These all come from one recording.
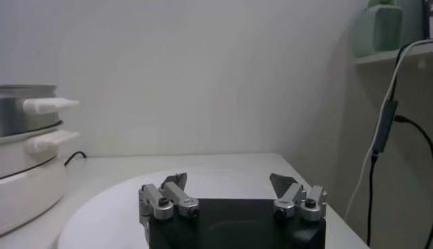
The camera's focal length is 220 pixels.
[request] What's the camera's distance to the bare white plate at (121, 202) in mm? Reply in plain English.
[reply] Estimated at 389 millimeters.
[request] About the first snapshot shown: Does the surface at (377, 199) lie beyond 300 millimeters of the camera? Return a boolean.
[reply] True
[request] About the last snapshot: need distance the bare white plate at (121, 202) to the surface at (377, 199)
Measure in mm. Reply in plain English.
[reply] Just about 813 millimeters.
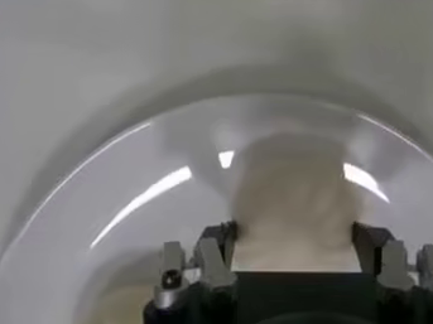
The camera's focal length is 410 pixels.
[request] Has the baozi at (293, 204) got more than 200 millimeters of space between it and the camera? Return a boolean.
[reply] True
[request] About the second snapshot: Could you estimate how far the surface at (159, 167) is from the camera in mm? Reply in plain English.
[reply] Estimated at 242 millimeters.
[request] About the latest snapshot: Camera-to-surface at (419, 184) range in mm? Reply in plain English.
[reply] Its depth is about 235 millimeters.
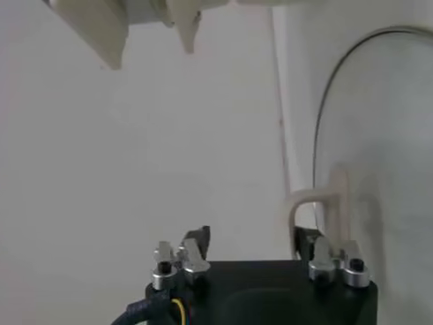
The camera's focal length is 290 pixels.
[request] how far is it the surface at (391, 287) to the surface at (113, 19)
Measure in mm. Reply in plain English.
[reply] The distance is about 284 millimeters.
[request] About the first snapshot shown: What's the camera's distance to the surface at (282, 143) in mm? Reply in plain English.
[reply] Maybe 709 millimeters.
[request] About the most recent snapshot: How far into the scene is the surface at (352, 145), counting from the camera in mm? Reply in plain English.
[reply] Its depth is about 243 millimeters.
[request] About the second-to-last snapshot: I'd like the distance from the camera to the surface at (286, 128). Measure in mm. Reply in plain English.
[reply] It's 233 millimeters away.
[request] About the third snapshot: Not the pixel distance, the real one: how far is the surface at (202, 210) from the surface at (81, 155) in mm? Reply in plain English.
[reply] It's about 244 millimeters.
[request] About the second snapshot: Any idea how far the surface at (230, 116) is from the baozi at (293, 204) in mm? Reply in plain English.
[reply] Best guess: 73 millimeters.
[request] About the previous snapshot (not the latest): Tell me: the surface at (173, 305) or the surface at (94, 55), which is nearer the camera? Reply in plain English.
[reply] The surface at (173, 305) is closer to the camera.
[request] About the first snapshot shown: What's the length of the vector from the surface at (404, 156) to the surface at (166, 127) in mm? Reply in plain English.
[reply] About 781 millimeters apart.
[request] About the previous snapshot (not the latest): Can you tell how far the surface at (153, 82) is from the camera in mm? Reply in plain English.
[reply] About 259 millimeters from the camera.
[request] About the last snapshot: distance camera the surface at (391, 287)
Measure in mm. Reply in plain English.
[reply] 203 millimeters, roughly.
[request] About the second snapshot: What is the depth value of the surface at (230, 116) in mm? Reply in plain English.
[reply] Looks like 232 millimeters.
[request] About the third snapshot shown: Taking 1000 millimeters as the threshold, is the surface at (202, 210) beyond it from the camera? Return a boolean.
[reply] False
